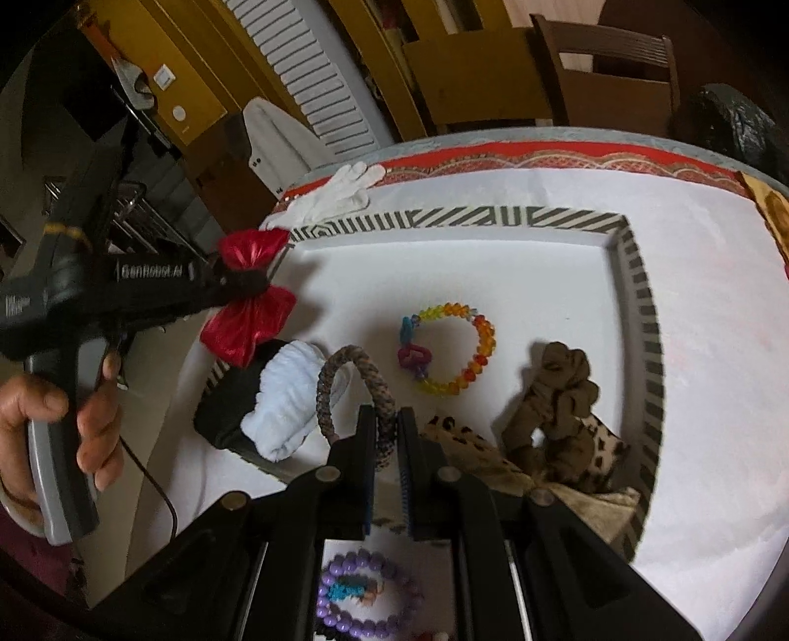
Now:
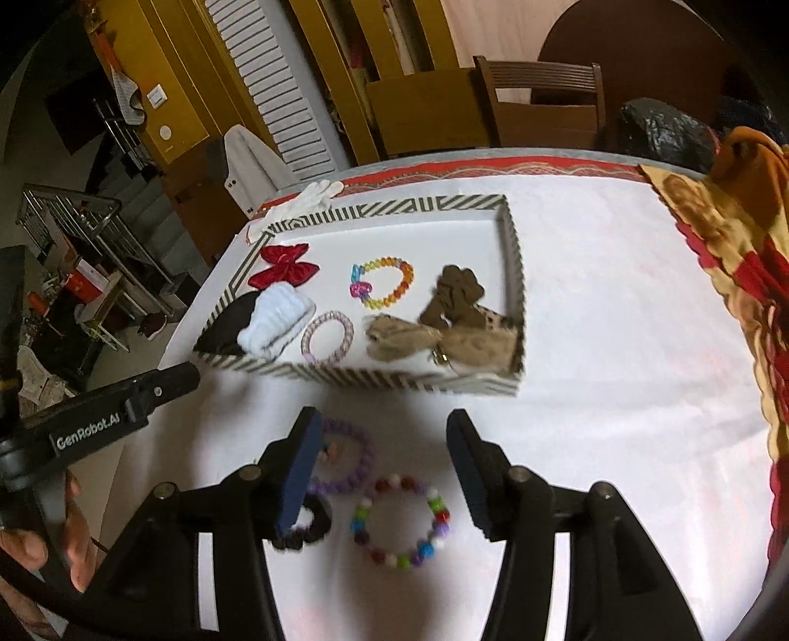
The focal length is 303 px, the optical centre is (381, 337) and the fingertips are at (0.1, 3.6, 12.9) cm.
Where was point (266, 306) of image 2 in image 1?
[275, 386]
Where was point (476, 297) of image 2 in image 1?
[588, 405]
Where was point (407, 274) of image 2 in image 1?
[485, 341]
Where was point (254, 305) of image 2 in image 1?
[259, 383]
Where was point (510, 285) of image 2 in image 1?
[630, 373]
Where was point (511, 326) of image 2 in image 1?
[626, 462]
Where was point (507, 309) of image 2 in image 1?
[624, 423]
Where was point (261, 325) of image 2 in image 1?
[269, 417]
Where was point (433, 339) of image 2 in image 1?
[522, 488]
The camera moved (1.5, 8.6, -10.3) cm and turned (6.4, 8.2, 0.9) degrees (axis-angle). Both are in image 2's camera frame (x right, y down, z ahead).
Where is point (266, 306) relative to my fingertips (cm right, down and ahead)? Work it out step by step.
Same point in image 1: (275, 386)
Lens distortion: small
Corrected for the turn = (275, 386) rotated by (-6.4, -8.2, -0.9) degrees = (221, 428)
Shift in y = 428 − 306 = 122 px
Pixels from centre = 428 − 337 = 91 px
Depth = (focal length × move down − pixels from centre × move ahead) ÷ shift = (303 × 8.6 − 91 × (-10.3)) ÷ 122 = (2605.8 − (-937.3)) ÷ 122 = 3543.1 ÷ 122 = 29.0 cm
Right of the camera ≈ -11.7 cm
Down from the camera ≈ -3.1 cm
From the fingertips = (right, down, depth) − fingertips = (-11.7, -3.1, 29.0) − (0.1, 3.6, 12.9) = (-11.8, -6.7, 16.1) cm
Between the fingers? no
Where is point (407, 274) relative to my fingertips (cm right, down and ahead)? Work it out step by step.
Same point in image 1: (485, 341)
Lens distortion: small
Corrected for the turn = (485, 341) rotated by (-6.4, -8.2, -0.9) degrees = (439, 373)
Shift in y = 373 − 274 = 99 px
Pixels from centre = 373 − 337 = 36 px
Depth = (focal length × move down − pixels from centre × move ahead) ÷ shift = (303 × 8.6 − 36 × (-10.3)) ÷ 99 = (2605.8 − (-370.8)) ÷ 99 = 2976.6 ÷ 99 = 30.1 cm
Right of the camera = (x − centre x) × depth ÷ focal length = (407 − 381) × 30.1 ÷ 303 = 2.6 cm
Down from the camera = (y − centre y) × depth ÷ focal length = (274 − 337) × 30.1 ÷ 303 = -6.3 cm
From the fingertips = (right, down, depth) − fingertips = (2.6, -6.3, 30.1) − (0.1, 3.6, 12.9) = (2.5, -9.9, 17.2) cm
Between the fingers? no
